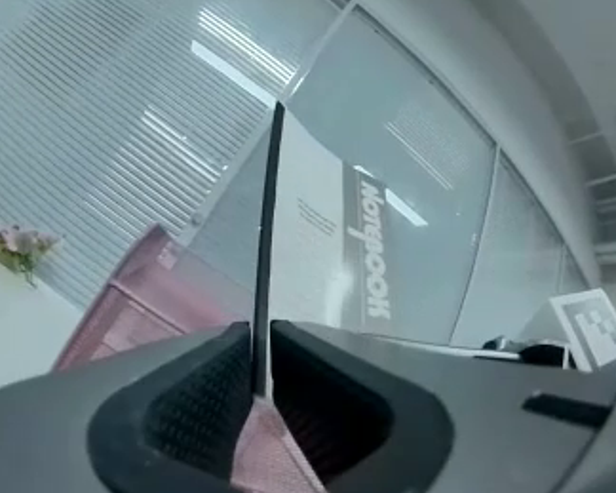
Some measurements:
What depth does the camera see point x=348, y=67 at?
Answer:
Point x=348, y=67 sits about 0.97 m away.
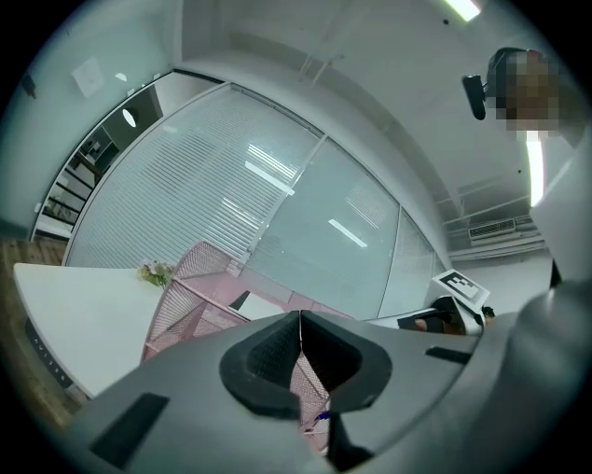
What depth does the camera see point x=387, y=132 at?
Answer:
Point x=387, y=132 sits about 1.47 m away.
